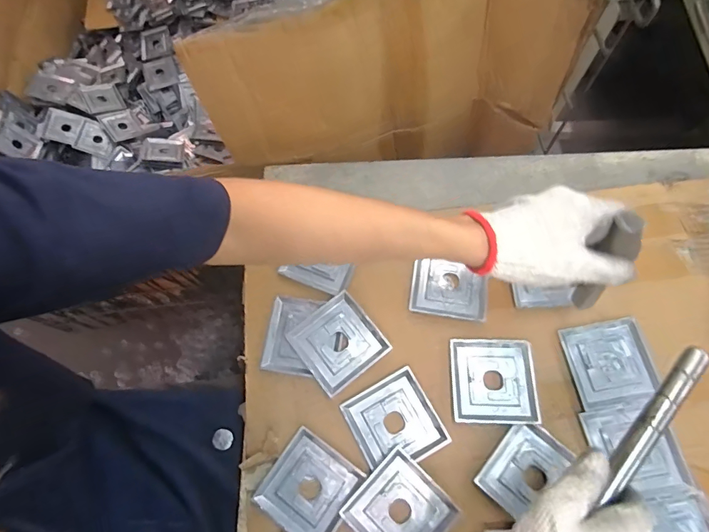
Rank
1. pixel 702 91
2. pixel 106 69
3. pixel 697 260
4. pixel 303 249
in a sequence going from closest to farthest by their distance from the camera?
pixel 303 249
pixel 697 260
pixel 702 91
pixel 106 69

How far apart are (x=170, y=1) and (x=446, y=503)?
1390 mm

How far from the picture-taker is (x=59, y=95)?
1152 mm

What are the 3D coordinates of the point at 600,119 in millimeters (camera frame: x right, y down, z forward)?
(737, -439, 1223)

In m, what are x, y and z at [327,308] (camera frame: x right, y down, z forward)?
(-0.032, 0.051, 0.492)

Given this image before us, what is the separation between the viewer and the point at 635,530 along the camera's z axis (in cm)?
28.5

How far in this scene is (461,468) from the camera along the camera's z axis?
1.407 feet

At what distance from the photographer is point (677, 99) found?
1115 millimetres

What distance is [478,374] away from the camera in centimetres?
46.0

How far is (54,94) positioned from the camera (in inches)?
45.31

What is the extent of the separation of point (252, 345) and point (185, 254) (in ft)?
0.664

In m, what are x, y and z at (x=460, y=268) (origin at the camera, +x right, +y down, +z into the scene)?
(0.131, 0.003, 0.506)

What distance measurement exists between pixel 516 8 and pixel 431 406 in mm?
533

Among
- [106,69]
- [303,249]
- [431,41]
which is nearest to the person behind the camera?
[303,249]

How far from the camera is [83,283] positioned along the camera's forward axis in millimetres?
284

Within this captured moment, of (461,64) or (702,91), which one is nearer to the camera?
(461,64)

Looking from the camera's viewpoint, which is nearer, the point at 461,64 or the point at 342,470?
the point at 342,470

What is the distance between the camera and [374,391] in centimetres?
46.2

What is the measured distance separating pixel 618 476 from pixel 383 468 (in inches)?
8.33

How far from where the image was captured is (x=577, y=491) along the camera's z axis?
30.8 centimetres

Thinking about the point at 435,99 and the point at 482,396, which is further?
the point at 435,99

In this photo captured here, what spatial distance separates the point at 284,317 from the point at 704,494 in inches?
18.77

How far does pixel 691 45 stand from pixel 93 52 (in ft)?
5.522
